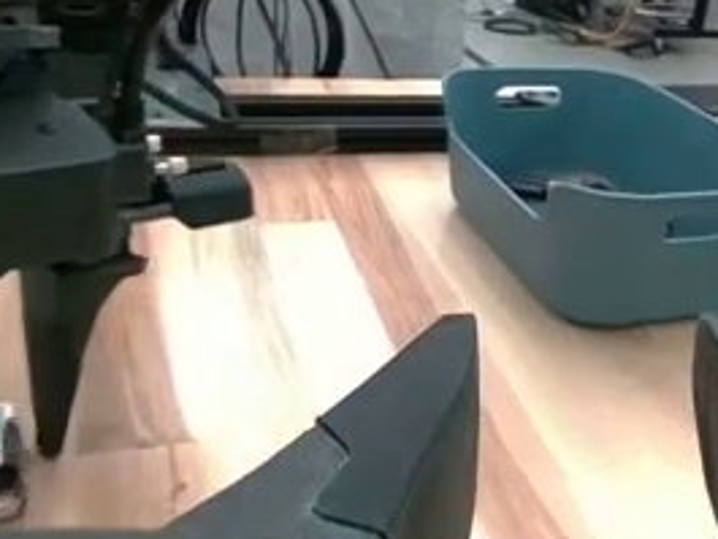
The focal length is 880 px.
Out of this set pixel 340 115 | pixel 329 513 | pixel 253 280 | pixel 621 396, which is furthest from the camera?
pixel 340 115

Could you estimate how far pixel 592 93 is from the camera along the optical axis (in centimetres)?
56.8

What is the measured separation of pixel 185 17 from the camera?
1.430 meters

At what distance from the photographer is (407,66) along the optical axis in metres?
2.357

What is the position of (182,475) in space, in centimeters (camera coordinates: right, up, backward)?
(-6.1, -7.3, -33.3)

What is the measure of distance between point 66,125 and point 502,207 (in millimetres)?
255

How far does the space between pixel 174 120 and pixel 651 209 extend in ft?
1.118

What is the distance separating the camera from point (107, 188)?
9.81 inches

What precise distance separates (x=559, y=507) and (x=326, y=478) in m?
0.273

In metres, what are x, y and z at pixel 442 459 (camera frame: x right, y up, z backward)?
(0.008, -0.017, -0.080)

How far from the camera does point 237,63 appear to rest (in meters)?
1.457

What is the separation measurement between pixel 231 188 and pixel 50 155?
10.8cm

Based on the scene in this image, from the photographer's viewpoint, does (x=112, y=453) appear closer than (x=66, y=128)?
No

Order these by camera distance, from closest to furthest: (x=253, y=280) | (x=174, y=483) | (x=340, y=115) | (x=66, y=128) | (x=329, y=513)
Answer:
1. (x=329, y=513)
2. (x=66, y=128)
3. (x=174, y=483)
4. (x=253, y=280)
5. (x=340, y=115)

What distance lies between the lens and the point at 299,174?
58.2 centimetres

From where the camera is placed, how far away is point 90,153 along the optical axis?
0.245m

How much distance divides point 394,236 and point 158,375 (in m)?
0.173

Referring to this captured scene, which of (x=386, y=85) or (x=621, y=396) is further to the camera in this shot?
(x=386, y=85)

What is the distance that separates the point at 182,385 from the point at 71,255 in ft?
0.456

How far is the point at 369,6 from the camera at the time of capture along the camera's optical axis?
2242 mm

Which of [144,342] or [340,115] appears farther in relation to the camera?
[340,115]

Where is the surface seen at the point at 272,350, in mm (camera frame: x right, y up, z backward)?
(-36, -35, -405)

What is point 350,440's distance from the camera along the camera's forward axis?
74 millimetres
